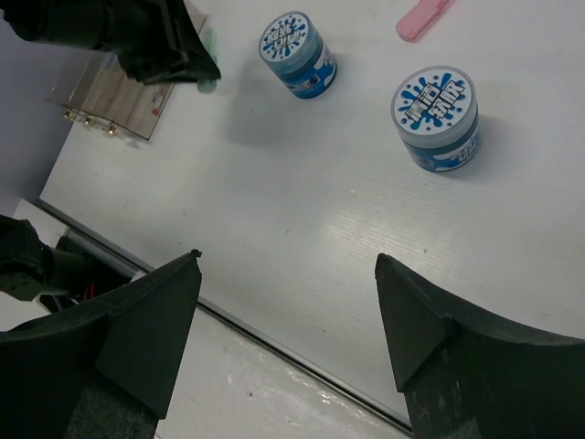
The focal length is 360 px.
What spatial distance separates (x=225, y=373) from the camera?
0.376 metres

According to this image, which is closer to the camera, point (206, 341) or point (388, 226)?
point (388, 226)

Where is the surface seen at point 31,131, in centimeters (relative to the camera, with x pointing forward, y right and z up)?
(67.4, -51.2, 16.3)

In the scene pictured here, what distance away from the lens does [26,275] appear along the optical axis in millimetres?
429

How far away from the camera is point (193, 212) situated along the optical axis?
18.41 inches

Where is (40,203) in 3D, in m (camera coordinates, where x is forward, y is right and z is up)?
(0.672, -0.492, 0.025)

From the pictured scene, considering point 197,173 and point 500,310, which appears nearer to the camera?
point 500,310

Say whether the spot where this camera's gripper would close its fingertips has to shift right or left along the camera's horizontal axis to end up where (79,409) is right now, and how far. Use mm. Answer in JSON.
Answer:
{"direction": "left", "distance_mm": 39}

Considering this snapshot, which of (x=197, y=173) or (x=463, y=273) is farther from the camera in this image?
(x=197, y=173)

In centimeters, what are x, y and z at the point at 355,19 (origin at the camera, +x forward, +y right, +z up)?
(42.6, 6.5, 23.6)

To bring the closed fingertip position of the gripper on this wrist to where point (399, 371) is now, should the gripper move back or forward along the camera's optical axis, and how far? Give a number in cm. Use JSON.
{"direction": "back", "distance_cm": 3.5}

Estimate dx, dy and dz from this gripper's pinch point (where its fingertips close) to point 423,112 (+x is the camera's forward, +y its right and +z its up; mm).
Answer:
(130, 102, 100)

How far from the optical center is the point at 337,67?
0.419m

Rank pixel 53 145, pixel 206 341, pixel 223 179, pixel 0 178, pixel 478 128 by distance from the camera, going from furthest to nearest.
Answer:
1. pixel 53 145
2. pixel 0 178
3. pixel 223 179
4. pixel 206 341
5. pixel 478 128

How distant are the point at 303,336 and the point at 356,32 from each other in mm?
346

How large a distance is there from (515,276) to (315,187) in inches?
8.03

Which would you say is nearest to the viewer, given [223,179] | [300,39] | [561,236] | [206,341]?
[561,236]

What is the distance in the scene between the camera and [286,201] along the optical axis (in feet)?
1.320

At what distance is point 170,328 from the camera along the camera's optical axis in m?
0.118

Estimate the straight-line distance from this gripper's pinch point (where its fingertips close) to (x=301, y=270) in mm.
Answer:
225

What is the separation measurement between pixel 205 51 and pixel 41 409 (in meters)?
0.425

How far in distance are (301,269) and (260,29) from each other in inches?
13.69

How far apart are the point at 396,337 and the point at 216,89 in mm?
476

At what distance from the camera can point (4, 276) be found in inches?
16.27

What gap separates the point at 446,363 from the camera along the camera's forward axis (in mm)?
79

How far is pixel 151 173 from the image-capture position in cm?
53.3

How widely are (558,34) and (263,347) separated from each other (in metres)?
0.399
